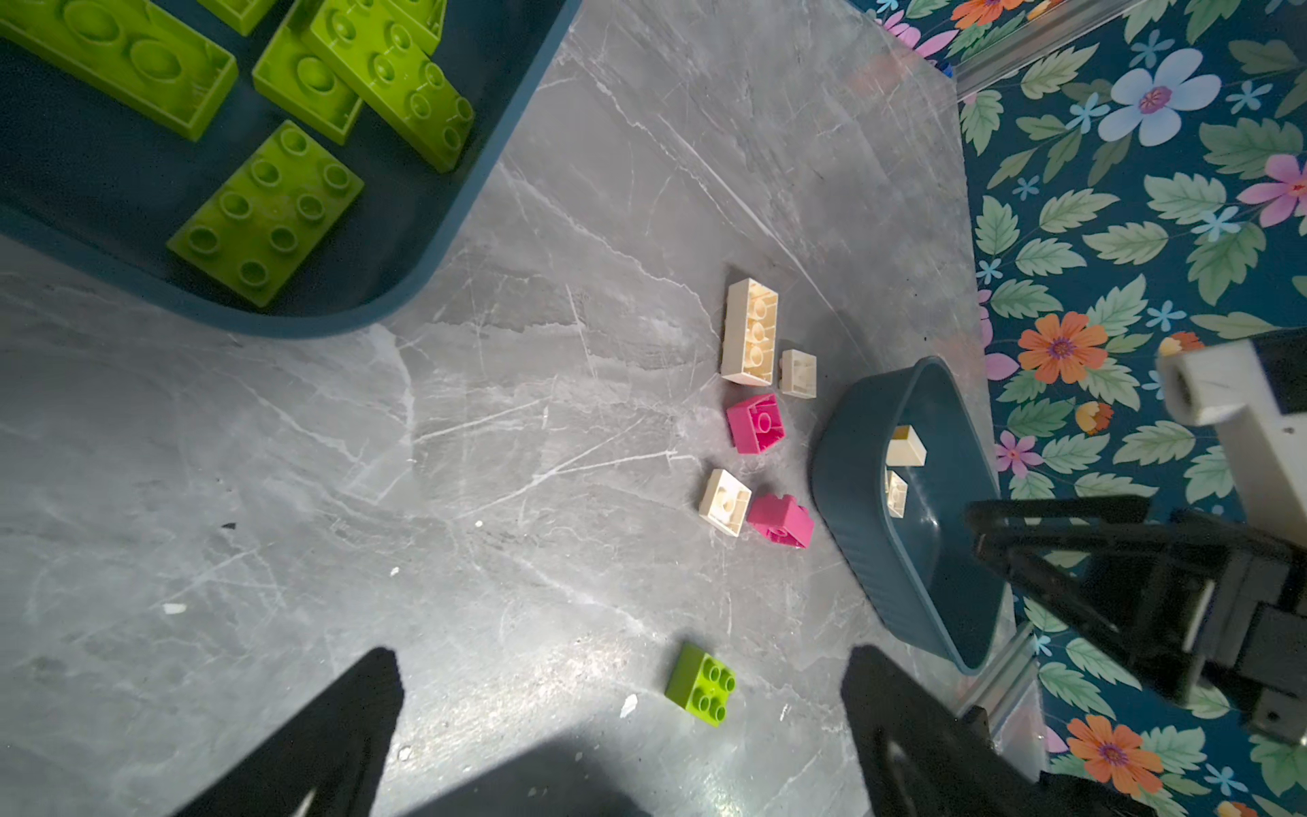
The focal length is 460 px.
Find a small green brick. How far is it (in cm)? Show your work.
Location: (701, 685)
Edges: (674, 668), (727, 700)
Apparent span = √((727 - 674)² + (700 - 668)²) = 62 px
True span ≈ 3.8 cm
Depth = focal length · true span / apparent span = 460 · 3.8 / 62 = 28.2 cm
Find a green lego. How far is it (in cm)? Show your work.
Location: (269, 214)
Edges: (213, 278), (322, 148)
Apparent span = √((322 - 213)² + (278 - 148)²) = 170 px
True span ≈ 6.2 cm
Depth = focal length · true span / apparent span = 460 · 6.2 / 170 = 16.8 cm
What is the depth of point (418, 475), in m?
0.208
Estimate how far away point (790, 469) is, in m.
0.363
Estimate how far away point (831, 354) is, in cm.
40.7
